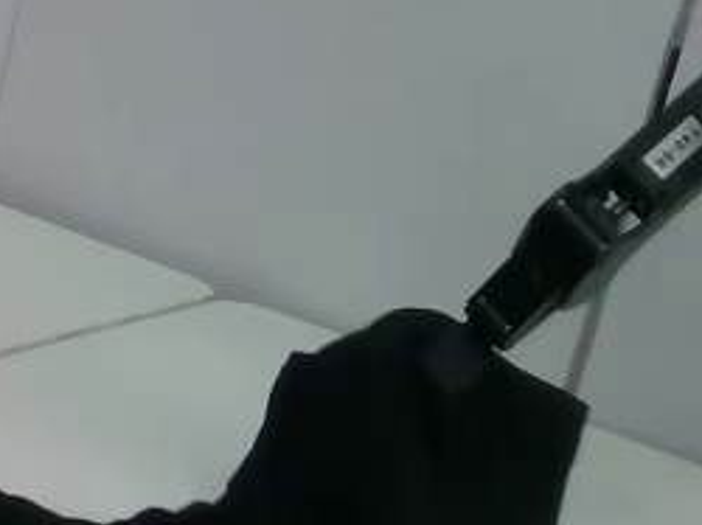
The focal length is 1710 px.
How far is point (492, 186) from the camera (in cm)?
90.8
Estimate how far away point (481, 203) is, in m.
0.91
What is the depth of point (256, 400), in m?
0.78
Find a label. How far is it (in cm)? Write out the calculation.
Location: (689, 138)
Endpoints: (652, 172), (701, 126)
Size in pixels = √((701 - 652)² + (172 - 126)²) = 67 px
True size ≈ 2.2 cm
Depth = focal length · true size / size in pixels = 1710 · 2.2 / 67 = 56.1 cm
